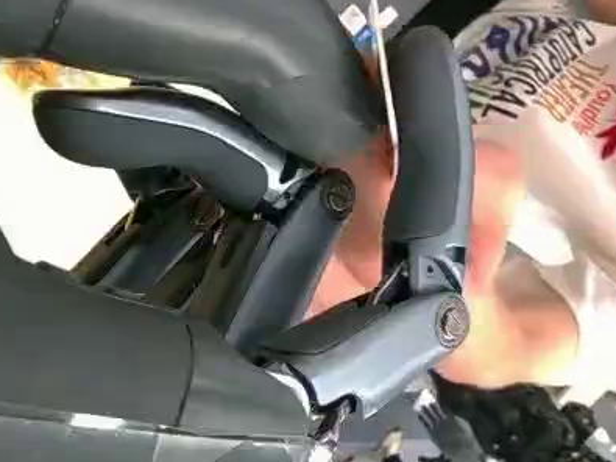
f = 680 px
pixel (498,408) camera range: 1.88 m
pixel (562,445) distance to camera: 1.79 m
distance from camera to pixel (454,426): 1.82 m
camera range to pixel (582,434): 1.82 m
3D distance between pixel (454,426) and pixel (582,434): 0.36 m
